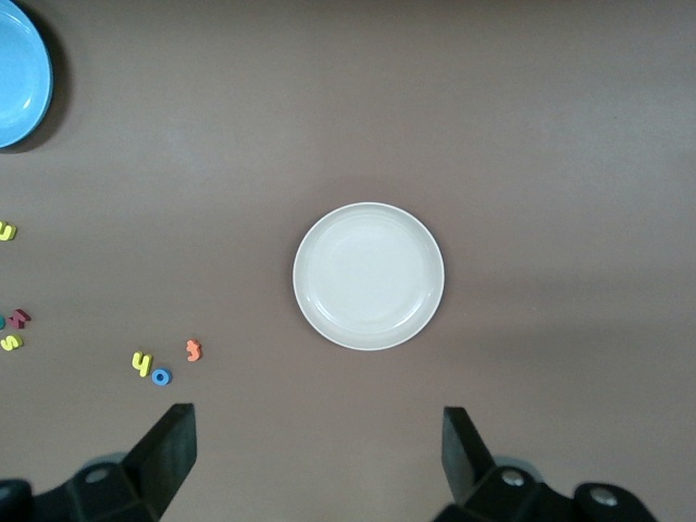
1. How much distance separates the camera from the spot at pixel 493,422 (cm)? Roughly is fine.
That's 60 cm.
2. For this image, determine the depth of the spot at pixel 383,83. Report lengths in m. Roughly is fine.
The camera is 0.54 m from the spot at pixel 383,83.
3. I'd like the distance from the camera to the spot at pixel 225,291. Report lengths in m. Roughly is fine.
The spot at pixel 225,291 sits about 0.59 m away.
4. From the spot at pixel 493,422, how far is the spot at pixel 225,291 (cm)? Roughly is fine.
42 cm or so.
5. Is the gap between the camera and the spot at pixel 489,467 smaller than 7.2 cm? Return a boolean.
false
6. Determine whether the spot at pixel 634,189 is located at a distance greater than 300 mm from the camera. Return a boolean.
true
